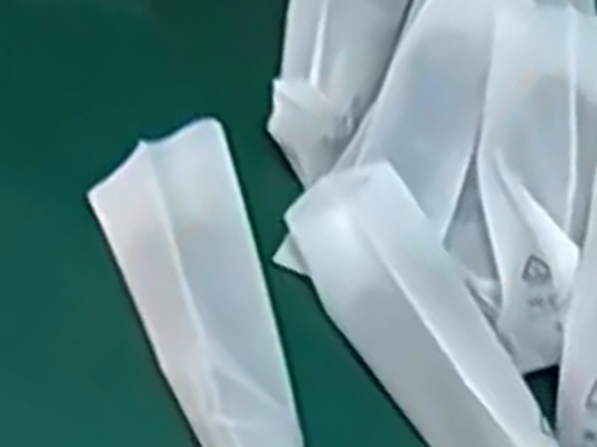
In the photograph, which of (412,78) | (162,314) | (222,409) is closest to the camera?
(222,409)

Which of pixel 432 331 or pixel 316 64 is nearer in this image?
pixel 432 331

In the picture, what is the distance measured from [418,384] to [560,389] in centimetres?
5.0

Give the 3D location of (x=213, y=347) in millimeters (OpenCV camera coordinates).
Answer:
(-29, 42, 443)

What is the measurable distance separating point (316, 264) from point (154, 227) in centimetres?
6.2

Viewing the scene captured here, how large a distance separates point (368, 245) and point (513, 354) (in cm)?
6.5

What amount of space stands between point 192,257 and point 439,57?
5.19 inches

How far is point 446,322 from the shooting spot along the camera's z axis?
1.481ft

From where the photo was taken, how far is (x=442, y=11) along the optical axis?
1.708 feet

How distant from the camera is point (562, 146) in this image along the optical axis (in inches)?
19.04

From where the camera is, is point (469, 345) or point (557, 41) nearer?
point (469, 345)

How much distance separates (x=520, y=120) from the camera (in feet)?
1.631

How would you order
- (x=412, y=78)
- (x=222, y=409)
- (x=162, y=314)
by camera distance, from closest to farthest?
(x=222, y=409), (x=162, y=314), (x=412, y=78)

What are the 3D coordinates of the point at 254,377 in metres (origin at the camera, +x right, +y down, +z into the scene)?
(-0.015, 0.052, 0.442)

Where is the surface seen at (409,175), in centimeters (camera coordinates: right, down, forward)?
(4.4, -1.9, 50.6)

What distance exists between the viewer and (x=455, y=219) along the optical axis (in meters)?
0.498

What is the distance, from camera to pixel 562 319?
454 millimetres

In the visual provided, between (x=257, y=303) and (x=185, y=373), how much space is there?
0.131 ft

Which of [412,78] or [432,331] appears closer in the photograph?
[432,331]

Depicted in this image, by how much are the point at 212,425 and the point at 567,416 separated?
4.77 inches

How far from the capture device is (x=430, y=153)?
1.676ft

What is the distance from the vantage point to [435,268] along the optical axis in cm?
47.1

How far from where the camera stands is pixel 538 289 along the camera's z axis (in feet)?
1.515
